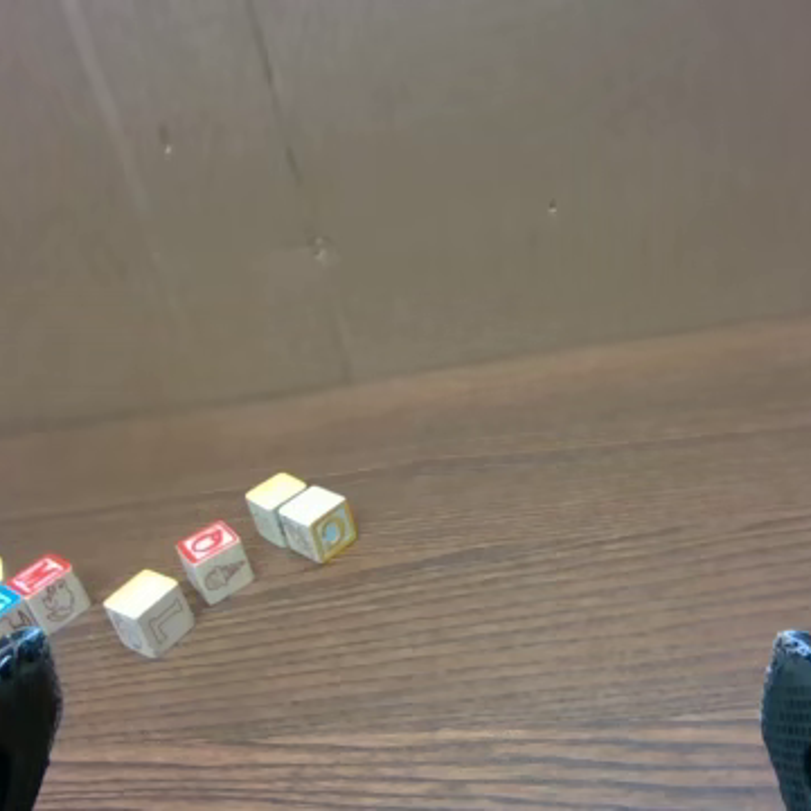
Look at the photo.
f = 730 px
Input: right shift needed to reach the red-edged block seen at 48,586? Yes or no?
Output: no
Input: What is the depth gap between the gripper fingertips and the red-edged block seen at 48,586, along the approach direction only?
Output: roughly 26 cm
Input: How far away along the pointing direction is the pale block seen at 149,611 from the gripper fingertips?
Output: roughly 23 cm
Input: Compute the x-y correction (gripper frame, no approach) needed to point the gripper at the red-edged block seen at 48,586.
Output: left: 21 cm; down: 20 cm
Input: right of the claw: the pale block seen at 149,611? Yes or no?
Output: no
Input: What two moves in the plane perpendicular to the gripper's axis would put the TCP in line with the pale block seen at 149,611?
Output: left: 13 cm; down: 18 cm
